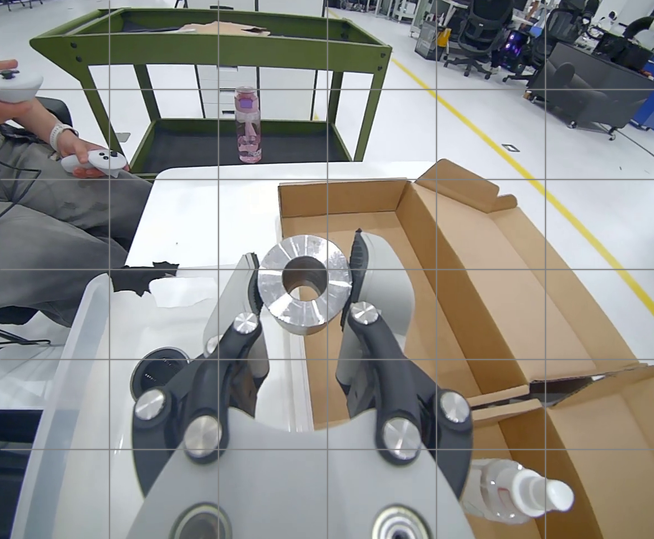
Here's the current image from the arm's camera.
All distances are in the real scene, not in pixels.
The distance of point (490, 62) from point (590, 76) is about 1.6 meters.
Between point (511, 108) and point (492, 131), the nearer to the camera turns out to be point (492, 131).
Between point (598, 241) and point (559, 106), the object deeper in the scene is point (559, 106).
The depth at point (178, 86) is 2.1 meters.
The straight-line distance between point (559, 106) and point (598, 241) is 2.2 meters.
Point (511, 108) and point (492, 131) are 0.9 meters apart.
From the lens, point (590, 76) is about 2.3 meters away.
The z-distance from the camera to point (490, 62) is 3.5 meters.
